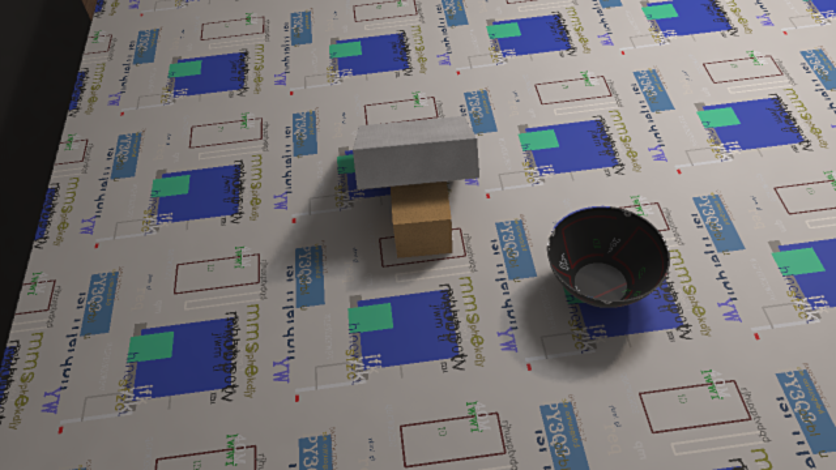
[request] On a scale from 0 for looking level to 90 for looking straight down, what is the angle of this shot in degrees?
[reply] 51
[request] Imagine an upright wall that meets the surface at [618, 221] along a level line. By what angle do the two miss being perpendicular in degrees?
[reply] 67
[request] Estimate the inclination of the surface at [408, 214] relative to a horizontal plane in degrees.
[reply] 0
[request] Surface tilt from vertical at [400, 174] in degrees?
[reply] 33
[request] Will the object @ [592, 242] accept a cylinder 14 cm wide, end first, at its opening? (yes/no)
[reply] No.
